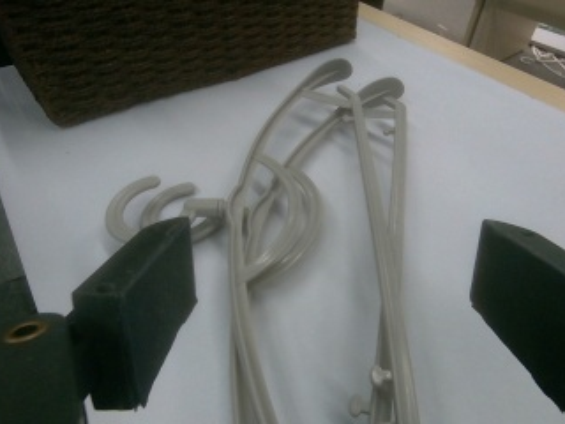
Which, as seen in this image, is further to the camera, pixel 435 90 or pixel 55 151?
pixel 435 90

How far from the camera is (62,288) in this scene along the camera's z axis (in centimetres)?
25.1

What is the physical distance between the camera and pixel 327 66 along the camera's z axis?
382 millimetres

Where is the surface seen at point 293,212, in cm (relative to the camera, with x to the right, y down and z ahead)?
(0.8, 0.1, 26.9)

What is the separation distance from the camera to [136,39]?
0.352 metres

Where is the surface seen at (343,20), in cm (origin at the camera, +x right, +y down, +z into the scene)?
(7.6, -23.8, 47.3)

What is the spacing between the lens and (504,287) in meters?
0.085

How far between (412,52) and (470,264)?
1.084ft

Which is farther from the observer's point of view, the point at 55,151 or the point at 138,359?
the point at 55,151

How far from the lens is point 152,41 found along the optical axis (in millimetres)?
360

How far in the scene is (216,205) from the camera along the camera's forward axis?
0.261m

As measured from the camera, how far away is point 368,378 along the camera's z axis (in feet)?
0.687

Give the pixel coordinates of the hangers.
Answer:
(278,230)

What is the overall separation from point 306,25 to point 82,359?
456 millimetres

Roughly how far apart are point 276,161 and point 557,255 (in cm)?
24.5

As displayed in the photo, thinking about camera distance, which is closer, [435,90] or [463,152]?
[463,152]

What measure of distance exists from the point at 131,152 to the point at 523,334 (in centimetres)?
33.1

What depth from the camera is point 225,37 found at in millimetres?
399

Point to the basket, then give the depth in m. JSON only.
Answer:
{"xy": [163, 45], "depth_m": 0.369}
